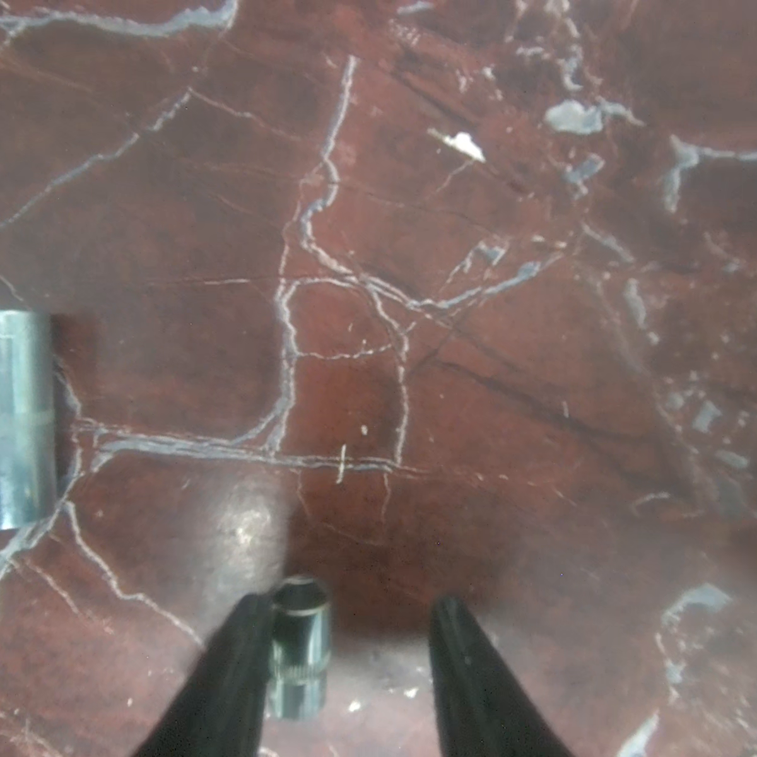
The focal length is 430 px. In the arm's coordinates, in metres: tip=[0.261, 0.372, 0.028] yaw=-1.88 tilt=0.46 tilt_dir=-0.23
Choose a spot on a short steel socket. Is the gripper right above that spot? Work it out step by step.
Short steel socket: at (299, 656)
Going straight down, the gripper lands at: (352, 581)
Gap right in the picture ≈ -0.012 m
Gap up in the picture ≈ -0.014 m
Picture right, in the arm's axes = (cos(yaw), sin(yaw)) = (cos(-1.88), sin(-1.88)) = (-0.304, -0.953)
Picture up, in the arm's axes = (-sin(yaw), cos(yaw)) = (0.953, -0.304)
Move = gap right * picture right + gap up * picture up = -0.012 * (-0.304, -0.953) + (-0.014) * (0.953, -0.304) = (-0.010, 0.016) m
Target = tip + move = (0.261, 0.372) + (-0.010, 0.016) = (0.251, 0.388) m
Distance to move = sqrt((-0.010)^2 + 0.016^2) = 0.019 m
Lined up (within 0.02 m)? 0.019 < 0.02, so yes
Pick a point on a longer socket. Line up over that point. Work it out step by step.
Longer socket: at (9, 419)
Going straight down, the gripper lands at: (352, 581)
Gap right in the picture ≈ -0.079 m
Gap up in the picture ≈ 0.041 m
Picture right, in the arm's axes = (cos(yaw), sin(yaw)) = (cos(-1.88), sin(-1.88)) = (-0.304, -0.953)
Picture up, in the arm's axes = (-sin(yaw), cos(yaw)) = (0.953, -0.304)
Move = gap right * picture right + gap up * picture up = -0.079 * (-0.304, -0.953) + 0.041 * (0.953, -0.304) = (0.063, 0.063) m
Target = tip + move = (0.261, 0.372) + (0.063, 0.063) = (0.324, 0.435) m
Distance to move = sqrt(0.063^2 + 0.063^2) = 0.089 m
Lined up before the move (within 0.02 m)? 0.089 >= 0.02, so no
